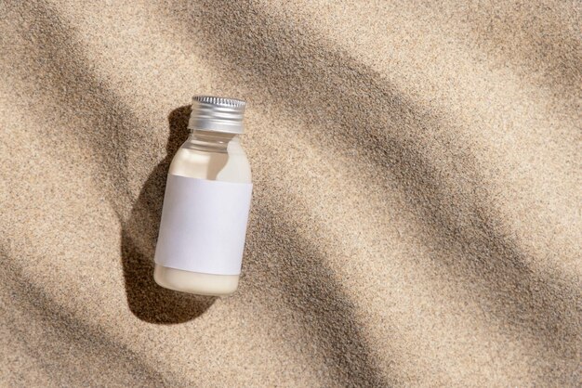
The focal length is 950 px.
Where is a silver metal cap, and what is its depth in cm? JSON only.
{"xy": [217, 114], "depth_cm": 49.6}
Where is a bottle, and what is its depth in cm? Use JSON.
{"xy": [205, 203], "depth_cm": 50.0}
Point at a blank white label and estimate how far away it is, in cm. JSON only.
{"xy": [204, 226], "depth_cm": 50.3}
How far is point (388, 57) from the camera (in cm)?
53.2
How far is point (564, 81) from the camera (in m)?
0.540
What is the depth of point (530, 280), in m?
0.536
